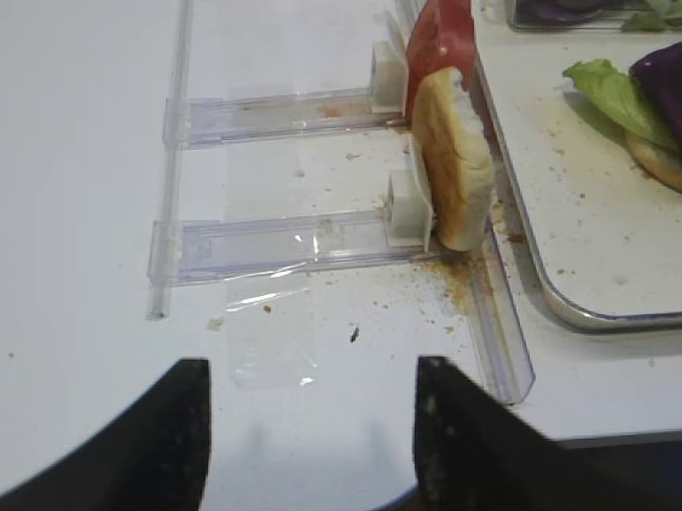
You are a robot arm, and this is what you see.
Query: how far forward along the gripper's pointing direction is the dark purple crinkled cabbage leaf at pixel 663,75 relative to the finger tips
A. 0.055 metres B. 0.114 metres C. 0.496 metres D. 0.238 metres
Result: D
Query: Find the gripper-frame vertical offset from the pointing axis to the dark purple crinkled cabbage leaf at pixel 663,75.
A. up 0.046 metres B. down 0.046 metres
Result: A
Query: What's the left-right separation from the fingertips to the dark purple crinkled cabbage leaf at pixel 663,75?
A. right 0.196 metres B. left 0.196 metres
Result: A
